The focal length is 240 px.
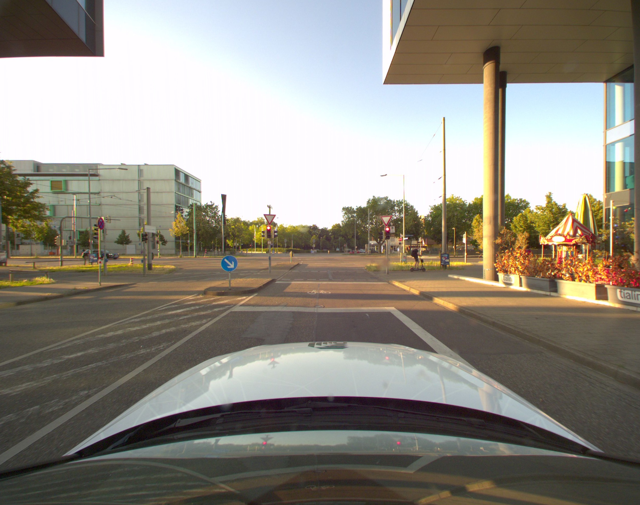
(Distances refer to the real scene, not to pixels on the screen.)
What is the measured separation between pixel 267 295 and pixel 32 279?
52.3 ft

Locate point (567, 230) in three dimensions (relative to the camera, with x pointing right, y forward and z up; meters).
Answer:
(9.13, 9.00, 0.77)

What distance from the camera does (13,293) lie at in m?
9.04

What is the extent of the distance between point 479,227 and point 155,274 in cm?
2059

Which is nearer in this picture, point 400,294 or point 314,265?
point 400,294

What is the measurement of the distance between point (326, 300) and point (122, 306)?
19.2 feet

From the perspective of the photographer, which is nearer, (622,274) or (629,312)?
(629,312)

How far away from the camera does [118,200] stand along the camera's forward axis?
70452 millimetres

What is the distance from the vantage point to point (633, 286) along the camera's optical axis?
5.56 meters

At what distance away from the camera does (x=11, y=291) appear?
371 inches

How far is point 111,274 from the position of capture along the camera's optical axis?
16.5m

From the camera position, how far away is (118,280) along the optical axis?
546 inches

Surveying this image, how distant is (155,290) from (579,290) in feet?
46.7

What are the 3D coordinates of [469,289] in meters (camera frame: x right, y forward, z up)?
(5.18, 8.54, -1.34)

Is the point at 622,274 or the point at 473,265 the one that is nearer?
the point at 622,274

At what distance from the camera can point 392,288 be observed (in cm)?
973

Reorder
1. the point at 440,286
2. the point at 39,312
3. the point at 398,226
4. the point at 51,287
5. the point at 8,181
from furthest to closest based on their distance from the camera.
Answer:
the point at 398,226, the point at 8,181, the point at 51,287, the point at 440,286, the point at 39,312

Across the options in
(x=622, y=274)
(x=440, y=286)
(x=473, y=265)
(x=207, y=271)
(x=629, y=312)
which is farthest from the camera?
(x=473, y=265)

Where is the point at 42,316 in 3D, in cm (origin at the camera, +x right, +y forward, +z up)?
(-710, 602, -162)

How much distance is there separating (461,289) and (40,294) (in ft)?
50.3

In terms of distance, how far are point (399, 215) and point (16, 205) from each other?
6993 centimetres

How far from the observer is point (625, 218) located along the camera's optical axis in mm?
8939

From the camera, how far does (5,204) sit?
24.6 metres
